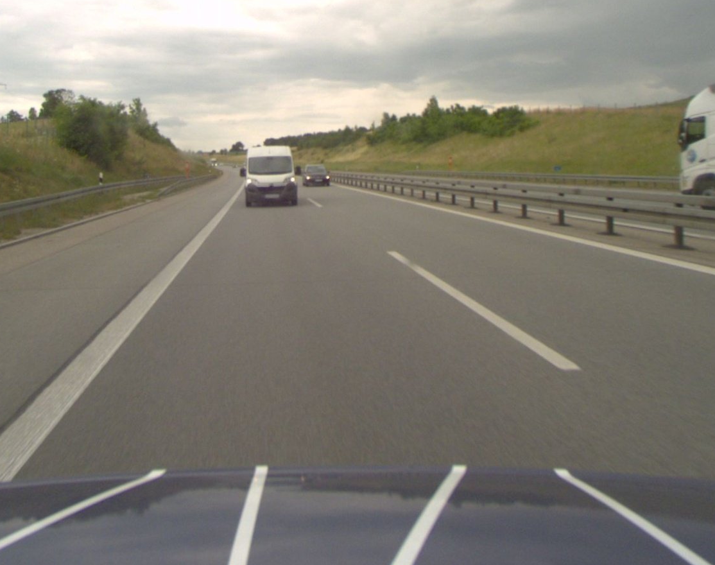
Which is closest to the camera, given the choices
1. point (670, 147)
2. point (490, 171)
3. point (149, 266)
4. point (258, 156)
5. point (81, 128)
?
point (149, 266)

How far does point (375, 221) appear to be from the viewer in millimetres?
17013

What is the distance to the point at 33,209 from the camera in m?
15.1

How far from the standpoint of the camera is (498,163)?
205 ft

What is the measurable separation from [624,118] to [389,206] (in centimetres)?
4286

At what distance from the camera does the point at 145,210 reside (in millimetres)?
22394

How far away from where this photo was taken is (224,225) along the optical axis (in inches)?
652

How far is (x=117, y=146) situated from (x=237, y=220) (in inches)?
1238

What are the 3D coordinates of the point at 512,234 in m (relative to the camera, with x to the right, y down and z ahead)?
(3.22, -1.11, 13.51)

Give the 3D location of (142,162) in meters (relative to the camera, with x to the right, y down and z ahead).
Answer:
(-19.46, -10.44, 49.06)

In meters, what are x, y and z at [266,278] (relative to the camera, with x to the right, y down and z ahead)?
(-1.44, -0.07, 8.76)

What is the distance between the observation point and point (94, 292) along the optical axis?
7782mm

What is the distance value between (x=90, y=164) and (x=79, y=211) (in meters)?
16.9

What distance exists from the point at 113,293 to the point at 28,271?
113 inches

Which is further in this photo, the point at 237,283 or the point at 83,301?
the point at 237,283

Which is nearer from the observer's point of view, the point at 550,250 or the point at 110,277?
the point at 110,277

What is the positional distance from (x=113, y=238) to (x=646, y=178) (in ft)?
98.9

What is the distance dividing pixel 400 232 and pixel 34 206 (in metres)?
10.2

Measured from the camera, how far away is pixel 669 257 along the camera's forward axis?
10.9 metres

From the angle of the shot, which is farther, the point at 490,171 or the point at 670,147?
the point at 490,171

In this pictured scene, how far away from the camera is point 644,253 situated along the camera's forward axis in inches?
446

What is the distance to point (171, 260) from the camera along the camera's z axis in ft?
33.9

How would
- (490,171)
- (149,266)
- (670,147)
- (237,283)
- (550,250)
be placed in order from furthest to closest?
(490,171) > (670,147) > (550,250) > (149,266) > (237,283)
